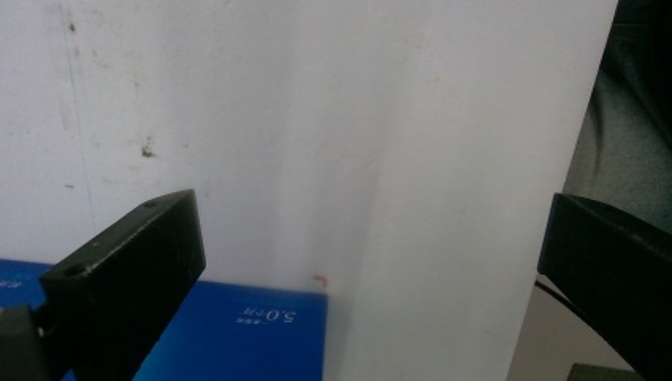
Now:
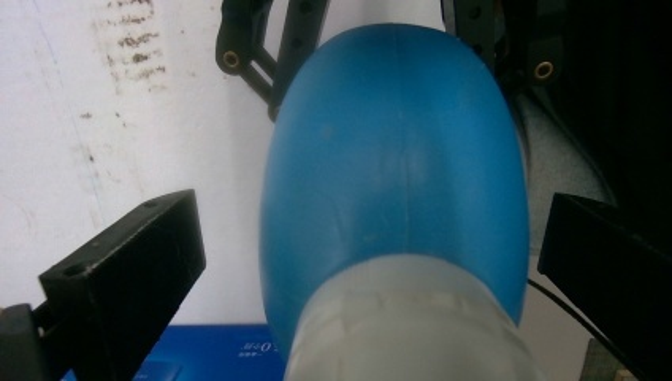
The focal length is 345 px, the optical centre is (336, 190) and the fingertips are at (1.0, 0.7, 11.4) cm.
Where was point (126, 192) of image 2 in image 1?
[114, 84]
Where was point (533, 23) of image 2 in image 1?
out of view
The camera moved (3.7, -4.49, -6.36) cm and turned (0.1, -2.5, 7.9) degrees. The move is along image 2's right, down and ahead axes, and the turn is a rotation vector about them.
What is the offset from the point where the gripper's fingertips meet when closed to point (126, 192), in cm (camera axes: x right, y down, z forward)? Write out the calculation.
Match in image 1: (114, 84)
Lens distortion: small
With the camera's turn undone = (114, 84) rotated by (-0.1, 2.5, -7.9) degrees = (123, 117)
Parallax in y = 117 − 192 = -75 px
Pixels from centre = 117 − 190 = -73 px
Depth = (focal length × move down − pixels from centre × move ahead) / parallax = (345 × (-4.49) − (-73) × (-6.36)) / (-75) = (-1549.05 − 464.28) / (-75) = -2013.33 / (-75) = 26.8 cm
Right of the camera ≈ -16.5 cm
Down from the camera ≈ 0.2 cm
From the fingertips = (right, down, depth) − fingertips = (-16.5, 0.2, 26.8) − (1.0, 0.7, 11.4) = (-17.5, -0.5, 15.4) cm
Would the fingertips close on that exact spot? no
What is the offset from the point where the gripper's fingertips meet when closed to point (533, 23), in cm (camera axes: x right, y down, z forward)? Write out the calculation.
Match in image 1: out of view, so can't triangulate
Estimated depth ≈ 9.6 cm
Right of the camera = (x − centre x) × depth / focal length = (533 − 336) × 9.6 / 345 = 5.5 cm
Down from the camera = (y − centre y) × depth / focal length = (23 − 190) × 9.6 / 345 = -4.6 cm
From the fingertips = (right, down, depth) − fingertips = (5.5, -4.6, 9.6) − (1.0, 0.7, 11.4) = (4.5, -5.3, -1.8) cm
Would the fingertips close on that exact spot? no
